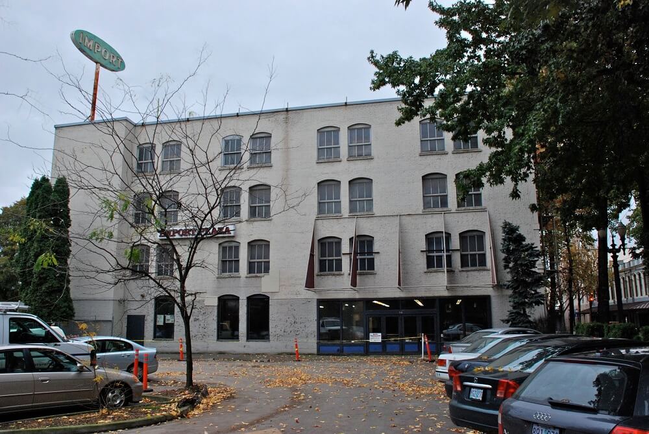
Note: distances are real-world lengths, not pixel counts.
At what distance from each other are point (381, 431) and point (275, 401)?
4391mm

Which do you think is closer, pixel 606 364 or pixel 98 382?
pixel 606 364

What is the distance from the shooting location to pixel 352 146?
3012 cm

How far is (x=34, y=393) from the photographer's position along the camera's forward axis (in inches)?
386

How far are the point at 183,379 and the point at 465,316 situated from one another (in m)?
15.4

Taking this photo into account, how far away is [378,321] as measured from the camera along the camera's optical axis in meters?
28.3

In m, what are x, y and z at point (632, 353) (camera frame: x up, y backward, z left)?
(-1.32, -5.16, -2.97)

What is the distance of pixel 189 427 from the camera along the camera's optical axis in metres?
9.59

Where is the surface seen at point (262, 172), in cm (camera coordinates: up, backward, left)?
(259, -3091, 359)

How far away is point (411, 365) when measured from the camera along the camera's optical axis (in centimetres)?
2195

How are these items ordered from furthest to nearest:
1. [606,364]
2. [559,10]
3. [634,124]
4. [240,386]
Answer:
[240,386] → [634,124] → [559,10] → [606,364]

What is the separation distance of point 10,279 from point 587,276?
42.7 metres

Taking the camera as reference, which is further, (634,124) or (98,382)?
(634,124)

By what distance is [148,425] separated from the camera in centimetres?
984

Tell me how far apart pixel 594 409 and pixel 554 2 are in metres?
6.25

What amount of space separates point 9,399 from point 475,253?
22588 mm

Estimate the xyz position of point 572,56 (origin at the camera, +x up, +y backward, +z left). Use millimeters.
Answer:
(3603, -11961, -5557)

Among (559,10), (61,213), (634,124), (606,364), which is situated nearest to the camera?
(606,364)

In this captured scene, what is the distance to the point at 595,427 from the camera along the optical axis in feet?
14.4

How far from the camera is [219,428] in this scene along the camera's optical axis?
31.4ft

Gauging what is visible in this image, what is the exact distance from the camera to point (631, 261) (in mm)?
64438

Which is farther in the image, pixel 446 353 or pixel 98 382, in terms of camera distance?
pixel 446 353

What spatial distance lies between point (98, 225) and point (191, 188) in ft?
18.1
